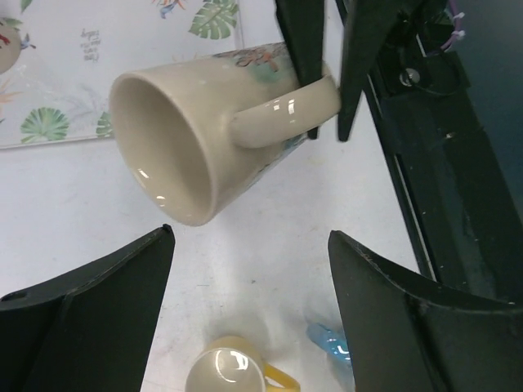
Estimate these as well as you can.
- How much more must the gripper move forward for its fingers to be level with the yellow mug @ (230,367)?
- approx. 0.010 m
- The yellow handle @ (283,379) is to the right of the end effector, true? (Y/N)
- Y
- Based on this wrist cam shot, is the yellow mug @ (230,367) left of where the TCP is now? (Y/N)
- Y
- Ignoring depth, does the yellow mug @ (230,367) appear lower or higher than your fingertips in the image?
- lower
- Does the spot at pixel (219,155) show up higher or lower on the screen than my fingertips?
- higher
